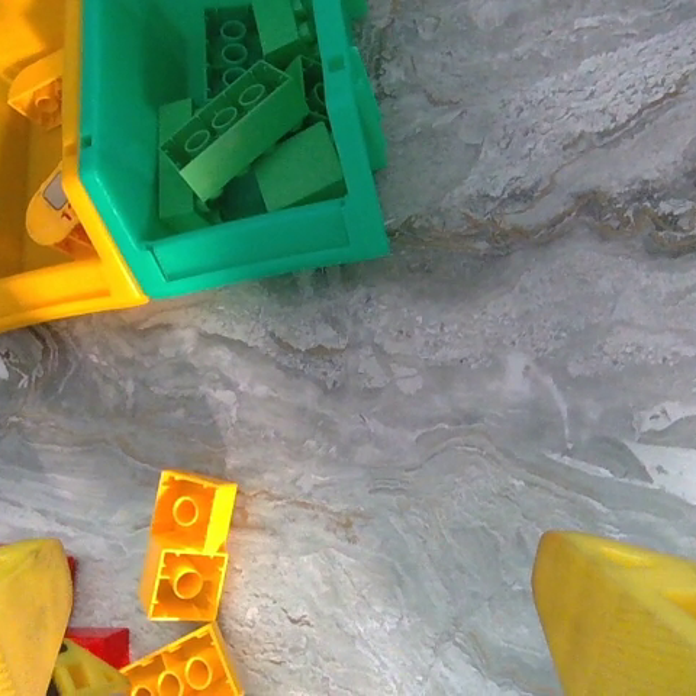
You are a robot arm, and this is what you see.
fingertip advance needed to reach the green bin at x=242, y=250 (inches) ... 7.0
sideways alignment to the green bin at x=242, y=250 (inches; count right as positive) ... -1.0
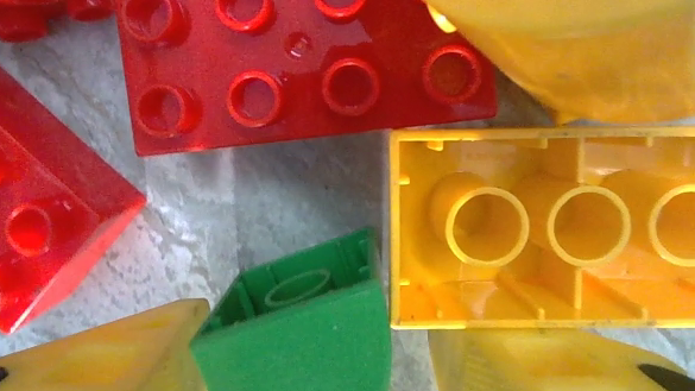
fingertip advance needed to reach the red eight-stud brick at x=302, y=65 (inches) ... 0.3
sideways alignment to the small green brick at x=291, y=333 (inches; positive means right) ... -0.2
